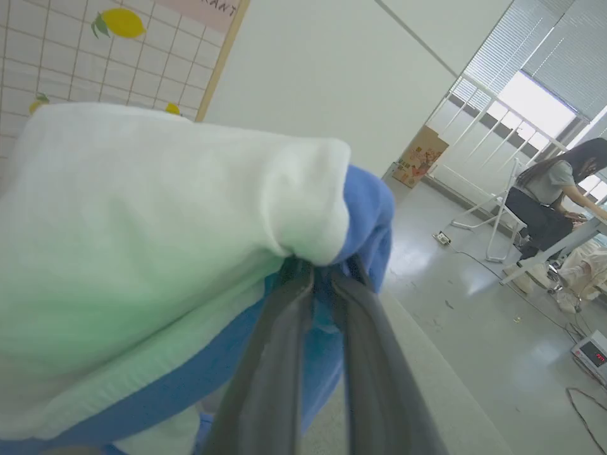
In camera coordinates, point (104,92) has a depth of 24.6 in.
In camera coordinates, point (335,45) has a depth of 38.6 in.
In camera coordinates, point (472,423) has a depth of 21.2 in.
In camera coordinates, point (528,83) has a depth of 133.0 in.
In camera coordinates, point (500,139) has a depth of 142.6 in.
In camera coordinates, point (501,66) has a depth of 130.2 in.
